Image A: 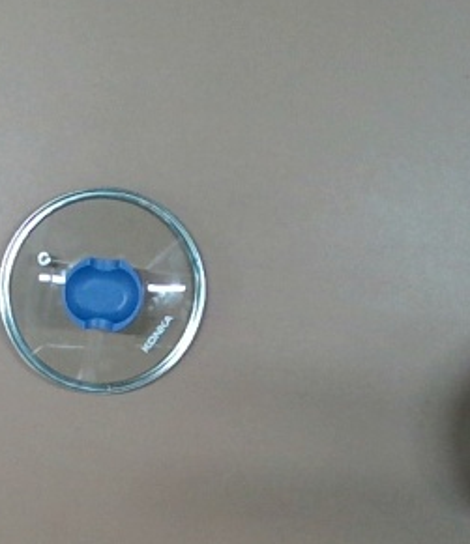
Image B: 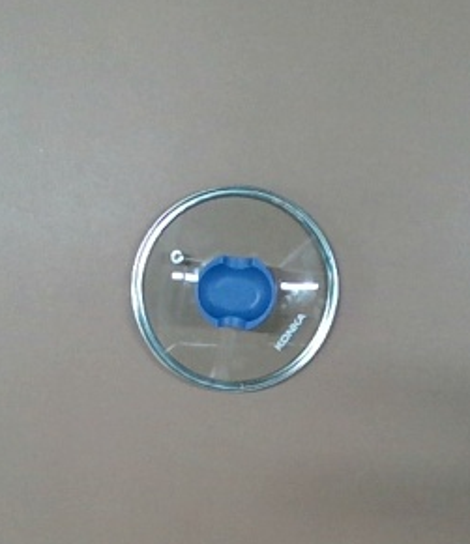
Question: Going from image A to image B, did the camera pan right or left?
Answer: left

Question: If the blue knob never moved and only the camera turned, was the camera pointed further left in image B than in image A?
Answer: yes

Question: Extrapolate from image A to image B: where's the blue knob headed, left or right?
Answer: right

